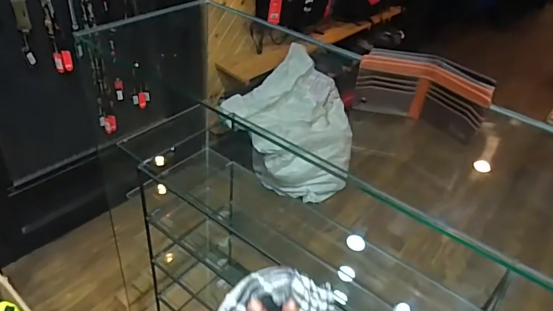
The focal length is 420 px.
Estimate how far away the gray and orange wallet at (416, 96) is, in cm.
72.3
